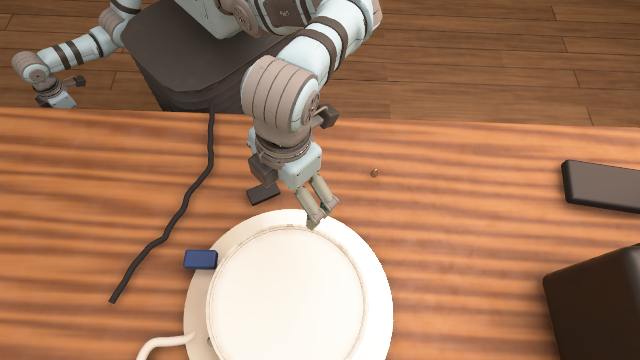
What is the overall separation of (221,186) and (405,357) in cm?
48.7

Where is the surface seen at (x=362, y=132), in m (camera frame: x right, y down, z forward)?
(0.098, -0.109, 0.873)

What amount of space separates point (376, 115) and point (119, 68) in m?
1.30

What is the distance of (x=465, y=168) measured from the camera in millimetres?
843

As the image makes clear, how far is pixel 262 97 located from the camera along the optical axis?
1.132 feet

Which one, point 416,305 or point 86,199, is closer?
point 416,305

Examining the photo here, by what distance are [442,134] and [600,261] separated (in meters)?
0.40

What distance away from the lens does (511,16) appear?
85.39 inches

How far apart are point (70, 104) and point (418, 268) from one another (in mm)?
1001

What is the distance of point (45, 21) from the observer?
6.610ft

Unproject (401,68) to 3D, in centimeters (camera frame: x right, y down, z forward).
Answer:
(42.4, -58.0, 197.2)

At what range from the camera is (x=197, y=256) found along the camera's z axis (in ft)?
2.31

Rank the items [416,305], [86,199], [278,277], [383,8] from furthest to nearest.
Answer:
1. [383,8]
2. [86,199]
3. [416,305]
4. [278,277]

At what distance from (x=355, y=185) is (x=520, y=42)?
1.80 m

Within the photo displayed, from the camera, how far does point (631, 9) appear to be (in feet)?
7.33

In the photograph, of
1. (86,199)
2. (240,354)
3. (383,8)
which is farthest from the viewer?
(383,8)

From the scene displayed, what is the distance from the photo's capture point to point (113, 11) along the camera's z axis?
1.01 meters

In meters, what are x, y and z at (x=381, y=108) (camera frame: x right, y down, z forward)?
(0.302, -0.351, 1.859)

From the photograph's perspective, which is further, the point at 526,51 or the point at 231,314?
the point at 526,51

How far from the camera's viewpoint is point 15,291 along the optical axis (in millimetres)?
696

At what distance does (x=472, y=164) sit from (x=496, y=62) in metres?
1.44

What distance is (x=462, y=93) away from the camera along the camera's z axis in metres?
1.92
